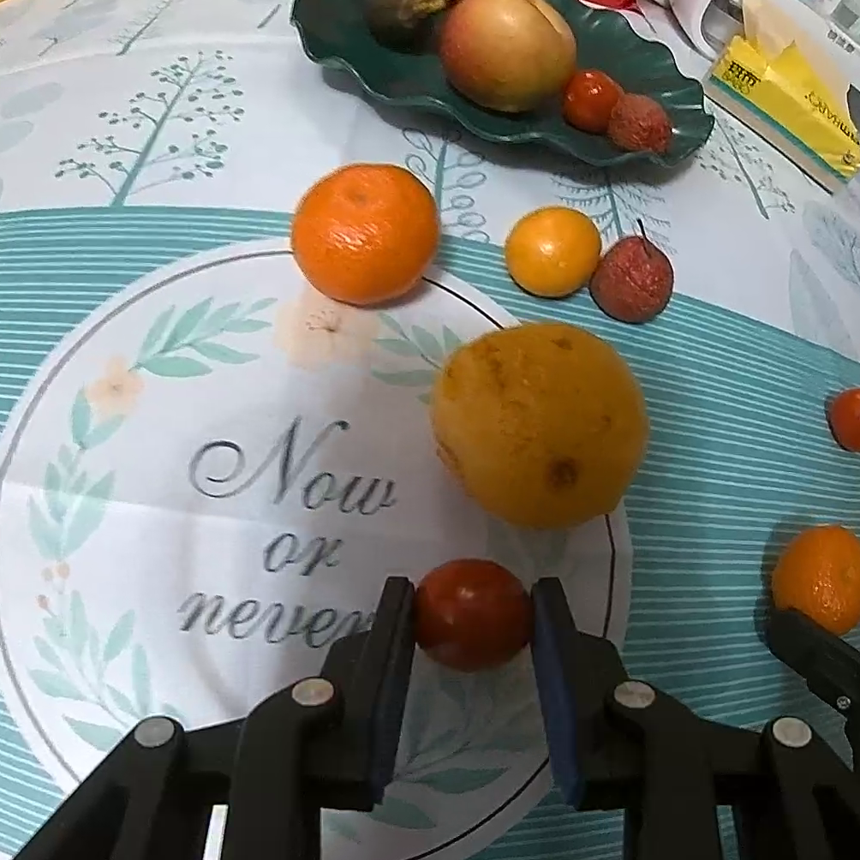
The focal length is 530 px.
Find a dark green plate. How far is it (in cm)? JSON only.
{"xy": [355, 38], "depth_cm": 20.5}
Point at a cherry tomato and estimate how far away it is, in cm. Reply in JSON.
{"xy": [854, 419], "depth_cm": 18.9}
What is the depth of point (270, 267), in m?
0.160
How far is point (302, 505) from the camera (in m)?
0.139
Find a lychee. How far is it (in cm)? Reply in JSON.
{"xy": [630, 282], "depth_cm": 17.0}
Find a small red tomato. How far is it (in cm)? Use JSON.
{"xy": [472, 612], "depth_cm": 10.8}
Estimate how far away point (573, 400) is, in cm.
11.5
